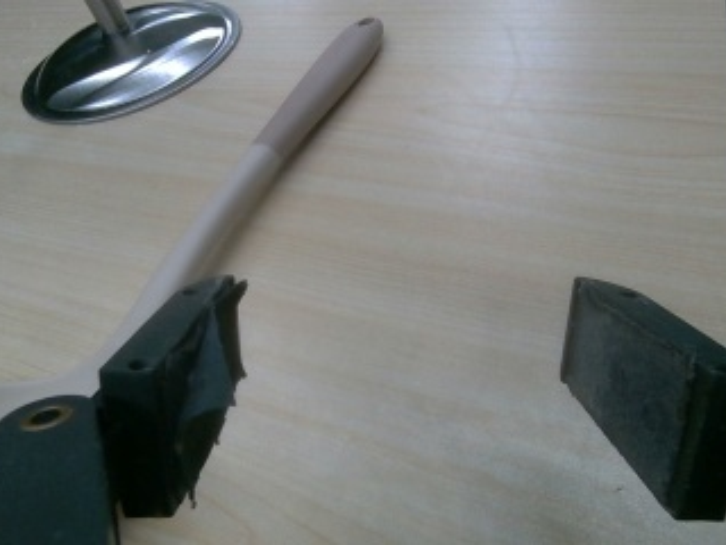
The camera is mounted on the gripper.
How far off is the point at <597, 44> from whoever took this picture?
It's about 9.5 inches away.
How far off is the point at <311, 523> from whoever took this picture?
It's about 5.3 inches away.
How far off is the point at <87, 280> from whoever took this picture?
It's about 8.1 inches away.
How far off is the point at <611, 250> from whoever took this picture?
It's about 6.7 inches away.
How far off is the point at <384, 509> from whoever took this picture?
It's about 5.2 inches away.
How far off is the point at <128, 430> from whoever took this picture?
It's about 2.6 inches away.
